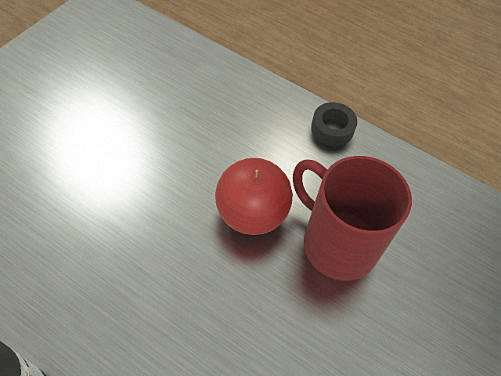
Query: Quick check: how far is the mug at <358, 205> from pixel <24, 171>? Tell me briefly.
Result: It's about 36.5 cm.
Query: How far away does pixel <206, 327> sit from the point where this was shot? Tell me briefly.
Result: Depth: 46.8 cm.
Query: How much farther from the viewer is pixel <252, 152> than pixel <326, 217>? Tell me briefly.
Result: Pixel <252, 152> is 14.9 cm farther back.
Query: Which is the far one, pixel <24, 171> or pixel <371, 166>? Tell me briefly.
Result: Pixel <24, 171> is further away.
